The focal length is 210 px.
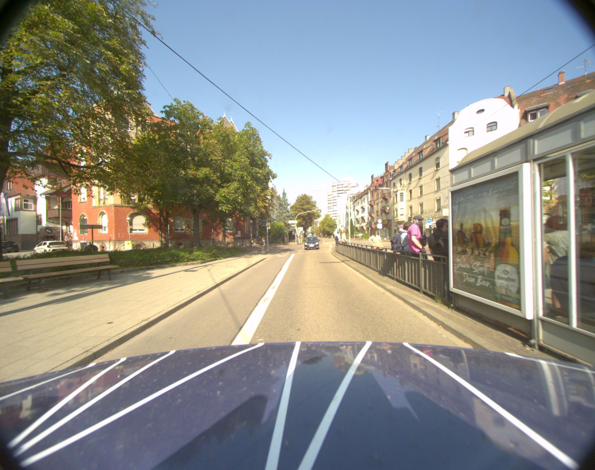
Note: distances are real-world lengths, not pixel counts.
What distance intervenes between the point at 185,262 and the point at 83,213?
2670 cm

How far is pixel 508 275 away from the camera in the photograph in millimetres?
2636

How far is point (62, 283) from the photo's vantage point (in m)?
6.58

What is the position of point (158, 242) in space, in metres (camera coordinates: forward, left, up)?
(26.14, 17.53, -0.67)

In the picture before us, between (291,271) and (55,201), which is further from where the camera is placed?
(55,201)

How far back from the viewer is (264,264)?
42.9 feet

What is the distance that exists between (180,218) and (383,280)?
2855 cm

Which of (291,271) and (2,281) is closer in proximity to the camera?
(2,281)

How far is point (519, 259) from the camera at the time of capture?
2534 mm

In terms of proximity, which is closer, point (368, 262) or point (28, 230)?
point (368, 262)

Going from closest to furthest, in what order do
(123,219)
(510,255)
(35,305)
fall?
(510,255) < (35,305) < (123,219)

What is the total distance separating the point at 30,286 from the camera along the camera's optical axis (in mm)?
5774

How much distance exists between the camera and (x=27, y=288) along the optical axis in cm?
576

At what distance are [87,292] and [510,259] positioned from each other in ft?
31.2

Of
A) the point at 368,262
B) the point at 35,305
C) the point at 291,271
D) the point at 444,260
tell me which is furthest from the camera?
the point at 291,271

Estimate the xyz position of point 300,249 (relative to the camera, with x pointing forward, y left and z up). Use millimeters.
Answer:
(24654, -221, -1468)

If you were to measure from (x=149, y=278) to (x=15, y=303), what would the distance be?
314 cm

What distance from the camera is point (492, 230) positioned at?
2.89 meters

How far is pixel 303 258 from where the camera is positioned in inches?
655

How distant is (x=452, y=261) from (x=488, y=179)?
144 centimetres

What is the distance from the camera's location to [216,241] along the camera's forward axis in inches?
1201

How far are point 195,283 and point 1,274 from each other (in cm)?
434

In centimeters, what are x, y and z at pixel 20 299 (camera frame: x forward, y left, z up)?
(531, 706, -159)
